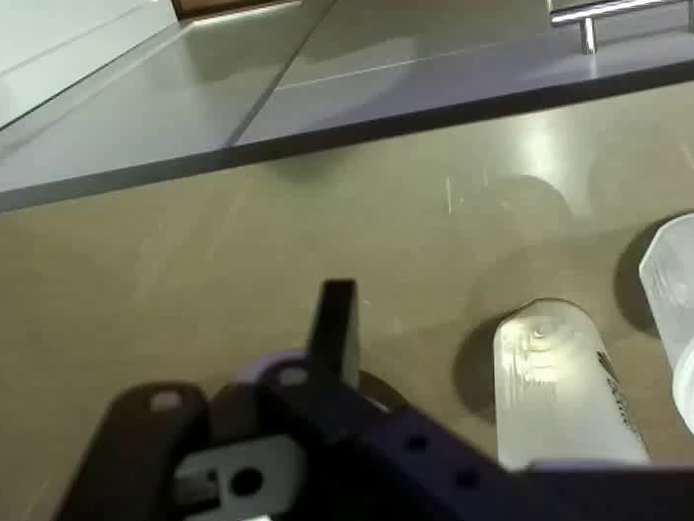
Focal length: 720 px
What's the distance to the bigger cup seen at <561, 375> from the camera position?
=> 0.394 metres
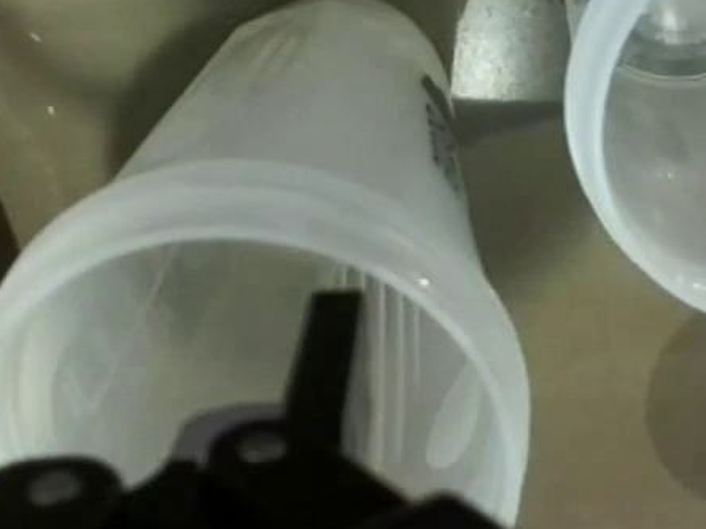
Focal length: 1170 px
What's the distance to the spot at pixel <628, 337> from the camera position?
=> 0.381 metres
